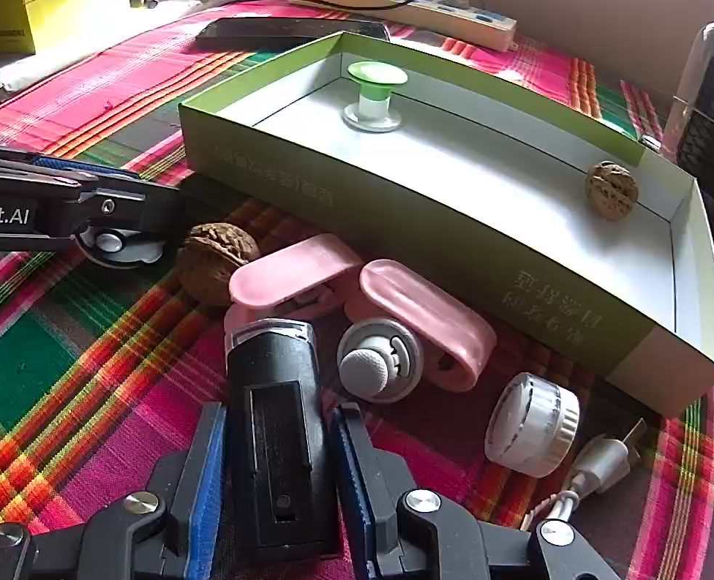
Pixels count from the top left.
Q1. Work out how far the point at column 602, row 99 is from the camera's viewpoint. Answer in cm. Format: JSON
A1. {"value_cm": 36}

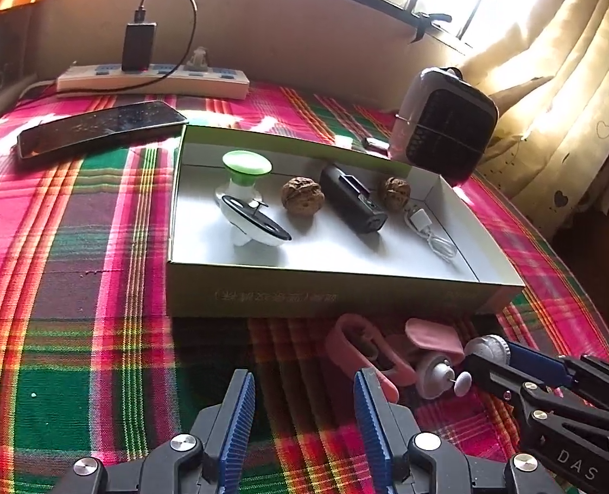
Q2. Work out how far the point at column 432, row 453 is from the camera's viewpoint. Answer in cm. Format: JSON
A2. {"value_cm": 7}

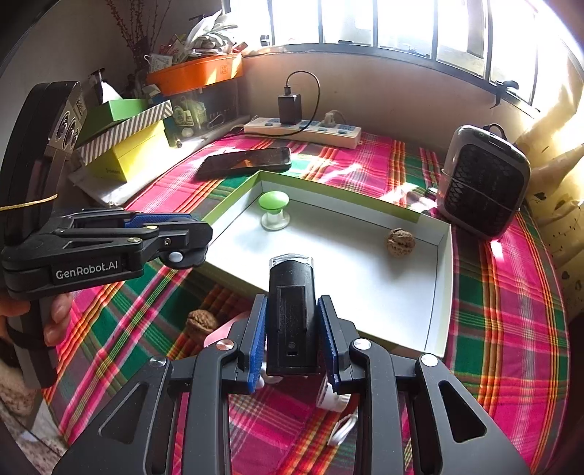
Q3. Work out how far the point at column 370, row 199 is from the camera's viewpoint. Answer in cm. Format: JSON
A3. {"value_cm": 23}

